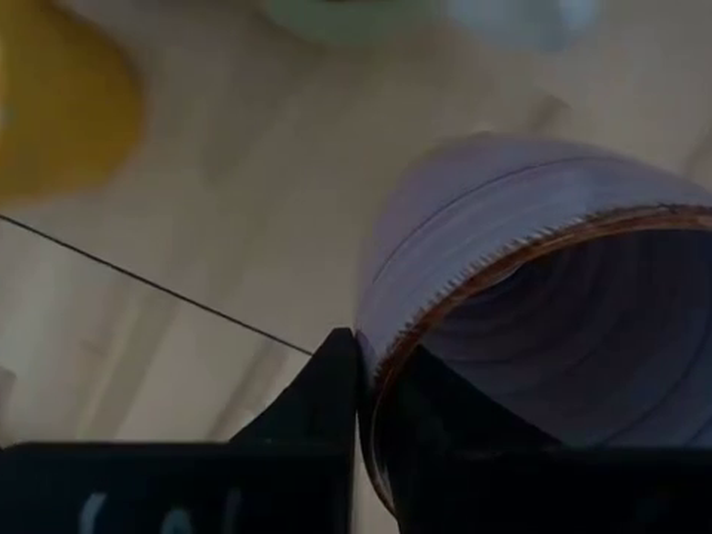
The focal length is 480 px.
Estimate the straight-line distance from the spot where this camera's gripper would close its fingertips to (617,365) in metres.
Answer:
0.08

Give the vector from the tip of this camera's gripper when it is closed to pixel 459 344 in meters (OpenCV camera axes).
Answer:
(0.028, 0.004, 0.040)

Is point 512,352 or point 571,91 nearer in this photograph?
point 512,352

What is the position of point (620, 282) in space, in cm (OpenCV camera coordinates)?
(7.6, 0.5, 14.2)

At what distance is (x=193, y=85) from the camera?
0.20 metres

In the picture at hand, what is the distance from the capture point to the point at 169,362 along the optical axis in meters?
0.27

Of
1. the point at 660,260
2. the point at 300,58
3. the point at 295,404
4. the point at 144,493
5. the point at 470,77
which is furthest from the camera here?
the point at 470,77

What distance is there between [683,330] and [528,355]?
0.04 meters

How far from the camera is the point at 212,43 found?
0.20 meters

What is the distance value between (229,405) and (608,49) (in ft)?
0.92

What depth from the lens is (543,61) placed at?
0.24m

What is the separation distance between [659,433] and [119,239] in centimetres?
21.7

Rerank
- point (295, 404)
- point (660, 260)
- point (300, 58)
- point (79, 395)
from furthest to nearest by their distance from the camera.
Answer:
point (79, 395) → point (300, 58) → point (660, 260) → point (295, 404)

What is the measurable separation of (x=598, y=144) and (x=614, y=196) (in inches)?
7.66

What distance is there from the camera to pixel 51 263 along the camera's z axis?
257mm

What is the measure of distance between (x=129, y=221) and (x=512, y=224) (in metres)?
0.19

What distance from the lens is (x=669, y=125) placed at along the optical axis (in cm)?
25.4

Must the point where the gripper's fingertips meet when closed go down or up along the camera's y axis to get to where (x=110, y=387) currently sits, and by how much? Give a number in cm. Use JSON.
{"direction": "down", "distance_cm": 5.2}

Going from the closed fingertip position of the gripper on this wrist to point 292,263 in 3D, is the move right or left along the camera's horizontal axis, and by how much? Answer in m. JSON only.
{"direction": "left", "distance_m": 0.033}

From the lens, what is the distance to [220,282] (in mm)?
224

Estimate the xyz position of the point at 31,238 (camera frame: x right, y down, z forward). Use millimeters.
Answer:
(-179, -16, 253)

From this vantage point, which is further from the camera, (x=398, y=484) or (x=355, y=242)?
(x=355, y=242)

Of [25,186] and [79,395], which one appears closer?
[25,186]

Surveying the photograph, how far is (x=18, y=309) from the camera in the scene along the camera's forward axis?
0.26 meters

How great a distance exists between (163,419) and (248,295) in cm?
11.6

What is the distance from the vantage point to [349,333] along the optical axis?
10.4 centimetres

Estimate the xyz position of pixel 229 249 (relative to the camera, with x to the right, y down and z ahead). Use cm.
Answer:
(-5.9, -0.8, 22.0)
